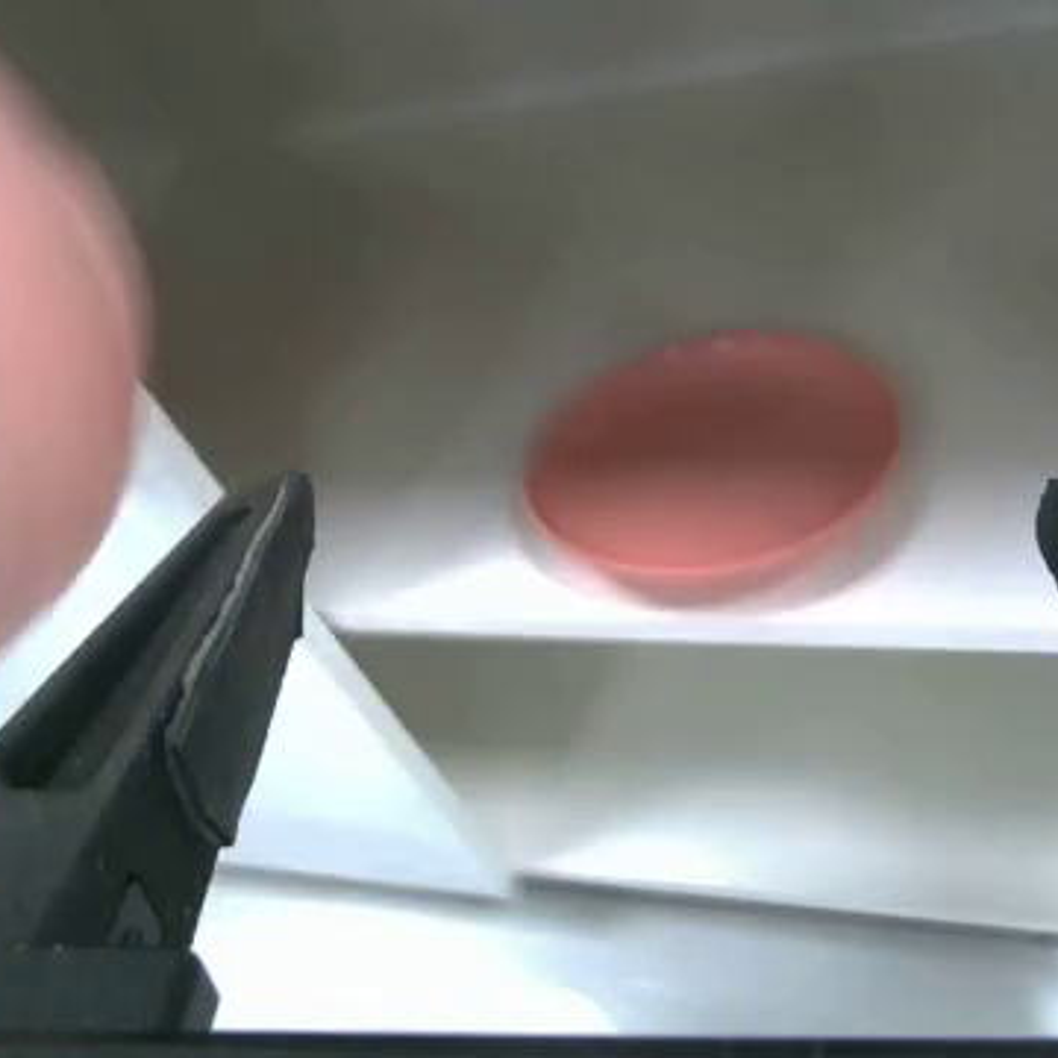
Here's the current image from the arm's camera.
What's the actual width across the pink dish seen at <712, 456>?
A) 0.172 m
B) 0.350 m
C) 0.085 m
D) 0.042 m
A)
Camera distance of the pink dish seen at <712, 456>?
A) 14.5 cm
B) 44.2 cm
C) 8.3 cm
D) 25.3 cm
B)
